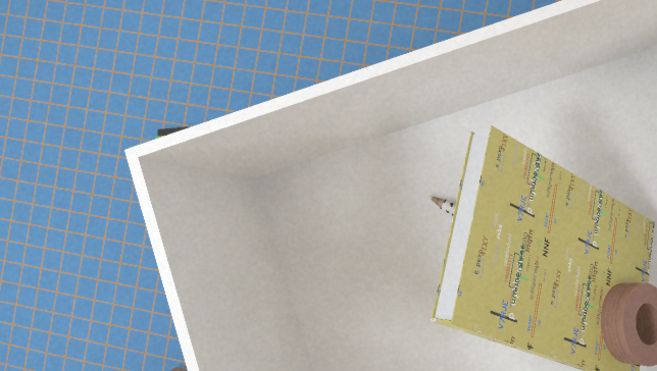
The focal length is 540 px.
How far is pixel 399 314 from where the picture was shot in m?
0.511

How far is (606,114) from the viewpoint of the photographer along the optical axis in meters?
0.482

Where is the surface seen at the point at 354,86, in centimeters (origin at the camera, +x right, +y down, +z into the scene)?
(1.5, -5.7, 31.3)

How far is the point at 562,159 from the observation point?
488mm

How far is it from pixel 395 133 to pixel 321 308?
0.606 feet

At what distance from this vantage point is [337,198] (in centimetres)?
52.7

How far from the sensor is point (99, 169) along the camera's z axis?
1.899 ft

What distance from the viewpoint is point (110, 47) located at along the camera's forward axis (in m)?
0.582

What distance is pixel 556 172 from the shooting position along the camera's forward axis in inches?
15.75

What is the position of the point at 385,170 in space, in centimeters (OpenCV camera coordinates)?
(5.5, -1.4, 51.9)

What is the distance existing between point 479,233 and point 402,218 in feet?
0.532

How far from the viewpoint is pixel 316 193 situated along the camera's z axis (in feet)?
1.742

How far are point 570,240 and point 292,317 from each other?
0.854 feet

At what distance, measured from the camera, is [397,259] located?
0.513m

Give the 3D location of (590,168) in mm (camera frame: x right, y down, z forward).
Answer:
(241, -16, 483)
